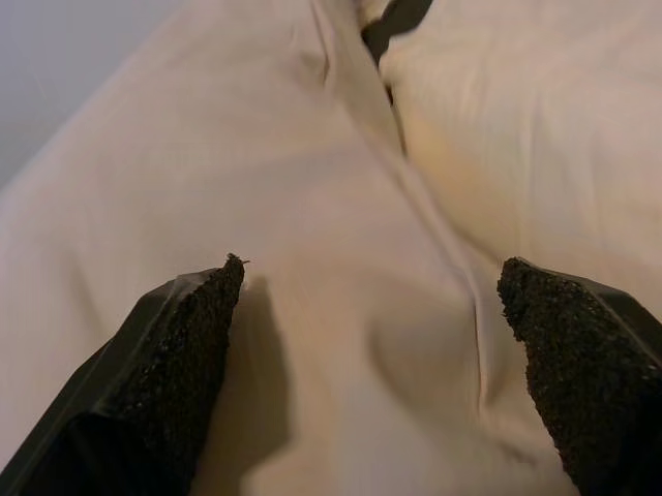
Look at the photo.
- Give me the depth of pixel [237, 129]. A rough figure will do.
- Pixel [237, 129] sits about 16 cm away.
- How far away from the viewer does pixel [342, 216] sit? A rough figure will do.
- Its depth is about 13 cm.
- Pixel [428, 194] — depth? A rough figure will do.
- Around 14 cm.
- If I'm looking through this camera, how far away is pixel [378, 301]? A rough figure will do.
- About 10 cm.
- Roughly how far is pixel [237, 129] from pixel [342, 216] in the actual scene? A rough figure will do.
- ~6 cm
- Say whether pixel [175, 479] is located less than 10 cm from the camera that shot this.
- yes
